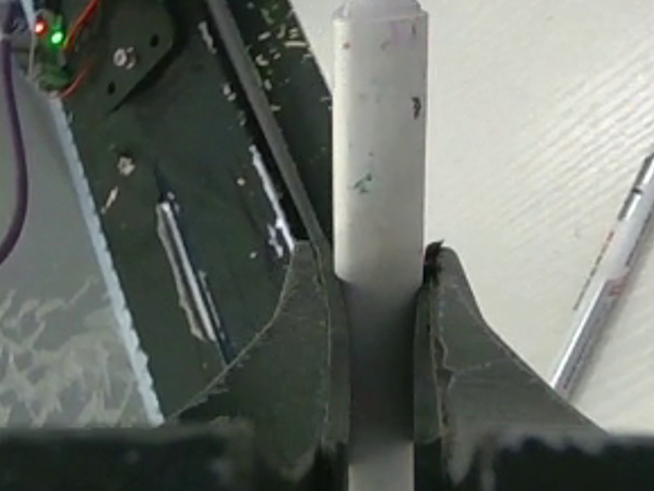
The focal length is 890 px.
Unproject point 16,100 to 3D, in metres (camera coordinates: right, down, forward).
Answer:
(-0.180, -0.086, 0.526)

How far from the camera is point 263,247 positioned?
391 millimetres

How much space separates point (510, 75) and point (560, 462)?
285 mm

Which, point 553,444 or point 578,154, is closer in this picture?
point 553,444

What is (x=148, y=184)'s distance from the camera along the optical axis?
0.439 meters

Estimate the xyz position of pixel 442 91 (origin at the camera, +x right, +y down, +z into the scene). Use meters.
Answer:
(0.043, -0.058, 0.326)

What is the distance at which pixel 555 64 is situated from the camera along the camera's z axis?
29.3 centimetres

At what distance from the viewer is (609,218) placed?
0.284 m

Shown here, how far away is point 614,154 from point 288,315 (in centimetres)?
20.2

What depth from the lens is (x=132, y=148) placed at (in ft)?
1.465

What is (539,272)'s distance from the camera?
30.2 cm

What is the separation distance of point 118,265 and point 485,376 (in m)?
0.384

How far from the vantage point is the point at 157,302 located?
17.18 inches

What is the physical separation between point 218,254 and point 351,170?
0.972ft

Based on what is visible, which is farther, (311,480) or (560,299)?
(560,299)

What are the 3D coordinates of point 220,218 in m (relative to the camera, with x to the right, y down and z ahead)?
(-0.048, -0.013, 0.407)

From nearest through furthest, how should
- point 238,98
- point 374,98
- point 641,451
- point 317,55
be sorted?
point 641,451 < point 374,98 < point 317,55 < point 238,98

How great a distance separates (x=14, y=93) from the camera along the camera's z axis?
51.8 centimetres

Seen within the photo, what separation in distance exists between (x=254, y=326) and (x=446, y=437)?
0.324 metres

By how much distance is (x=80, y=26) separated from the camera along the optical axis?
0.460 meters

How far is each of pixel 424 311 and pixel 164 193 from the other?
1.085 feet

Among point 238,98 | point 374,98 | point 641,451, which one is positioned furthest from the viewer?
point 238,98

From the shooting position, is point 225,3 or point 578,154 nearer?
point 578,154
